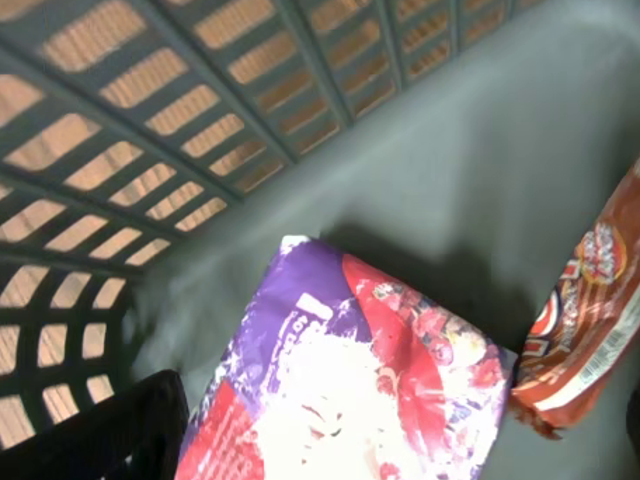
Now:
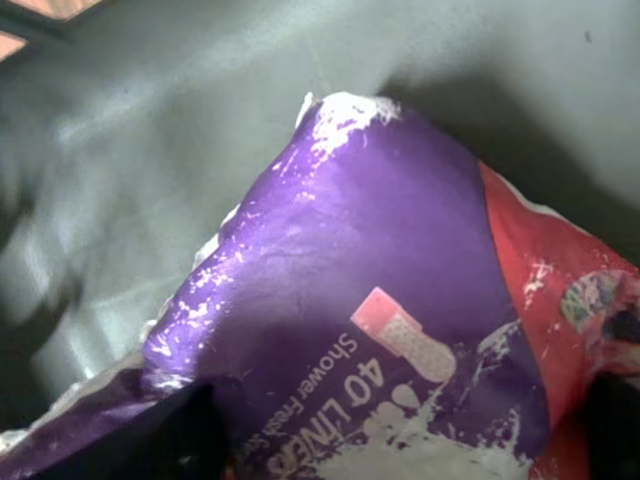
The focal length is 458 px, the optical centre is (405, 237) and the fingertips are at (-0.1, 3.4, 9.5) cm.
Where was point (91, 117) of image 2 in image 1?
[188, 276]
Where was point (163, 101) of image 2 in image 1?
[223, 262]
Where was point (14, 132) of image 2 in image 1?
[149, 290]
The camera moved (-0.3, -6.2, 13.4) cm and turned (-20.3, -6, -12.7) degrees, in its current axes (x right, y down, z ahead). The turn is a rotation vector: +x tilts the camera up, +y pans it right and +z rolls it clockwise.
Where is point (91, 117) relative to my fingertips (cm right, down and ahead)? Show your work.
In image 1: (188, 276)
Lens distortion: small
Corrected for the turn = (188, 276) rotated by (20.3, 6, 12.7) degrees = (250, 69)
Parallax in x = 250 − 91 = 159 px
Pixels from centre = 250 − 405 = -155 px
Depth = (focal length × move right − pixels from centre × move ahead) ÷ parallax = (458 × (-0.3) − (-155) × 13.4) ÷ 159 = (-137.4 − (-2077)) ÷ 159 = 1939.6 ÷ 159 = 12.2 cm
Right of the camera ≈ -8.5 cm
Down from the camera ≈ -3.3 cm
From the fingertips = (right, down, depth) − fingertips = (-8.5, -3.3, 12.2) − (-0.1, 3.4, 9.5) = (-8.4, -6.7, 2.7) cm
Between the fingers? no
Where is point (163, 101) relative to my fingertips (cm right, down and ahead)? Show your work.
In image 1: (223, 262)
Lens distortion: small
Corrected for the turn = (223, 262) rotated by (20.3, 6, 12.7) degrees = (285, 61)
Parallax in x = 285 − 163 = 122 px
Pixels from centre = 285 − 405 = -120 px
Depth = (focal length × move right − pixels from centre × move ahead) ÷ parallax = (458 × (-0.3) − (-120) × 13.4) ÷ 122 = (-137.4 − (-1608)) ÷ 122 = 1470.6 ÷ 122 = 12.1 cm
Right of the camera = (x − centre x) × depth ÷ focal length = (163 − 405) × 12.1 ÷ 458 = -6.4 cm
Down from the camera = (y − centre y) × depth ÷ focal length = (101 − 237) × 12.1 ÷ 458 = -3.6 cm
From the fingertips = (right, down, depth) − fingertips = (-6.4, -3.6, 12.1) − (-0.1, 3.4, 9.5) = (-6.3, -7.0, 2.6) cm
Between the fingers? no
